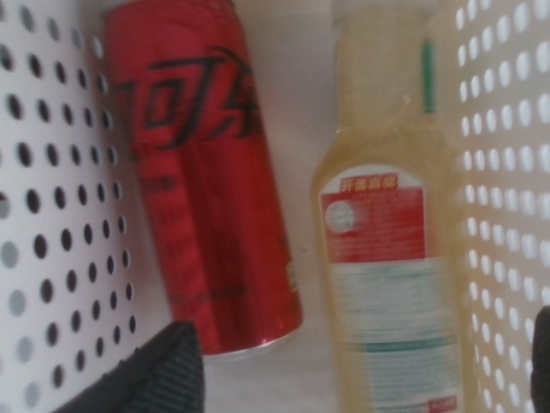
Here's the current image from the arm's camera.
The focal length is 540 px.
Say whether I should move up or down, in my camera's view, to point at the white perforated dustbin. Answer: Up
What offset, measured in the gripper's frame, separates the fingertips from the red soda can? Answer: 6.6 centimeters left, 0.8 centimeters up, 10.6 centimeters forward
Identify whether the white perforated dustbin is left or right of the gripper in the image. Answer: Right
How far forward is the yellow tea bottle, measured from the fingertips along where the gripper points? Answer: 8.6 centimeters
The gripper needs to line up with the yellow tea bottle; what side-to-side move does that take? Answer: 0.9 centimeters right
